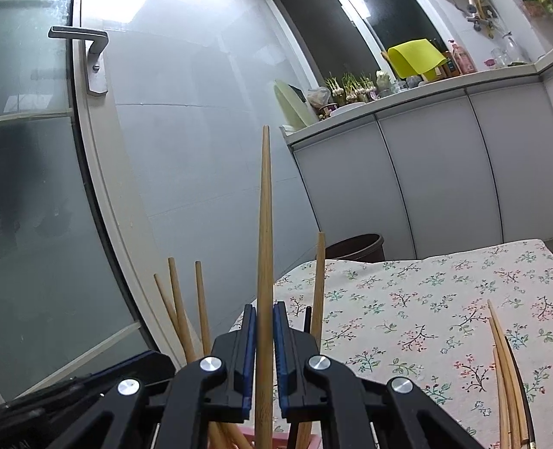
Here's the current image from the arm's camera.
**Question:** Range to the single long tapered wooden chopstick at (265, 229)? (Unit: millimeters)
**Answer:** Approximately 138 mm

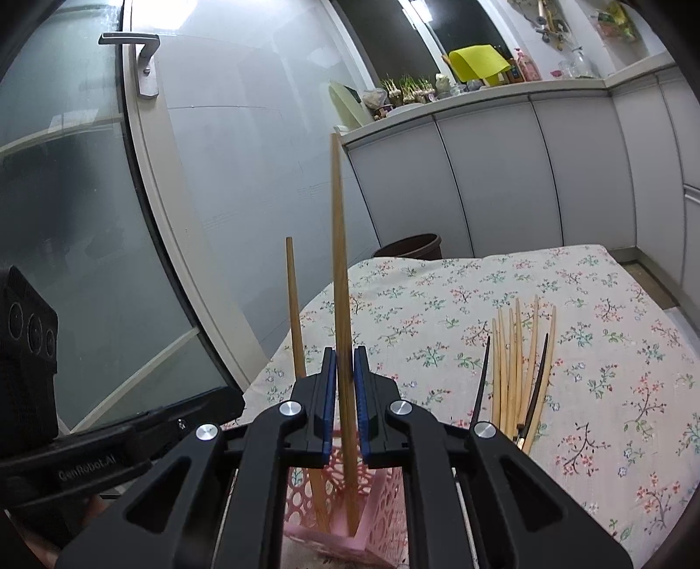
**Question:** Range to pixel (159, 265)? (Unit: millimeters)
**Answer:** Approximately 314 mm

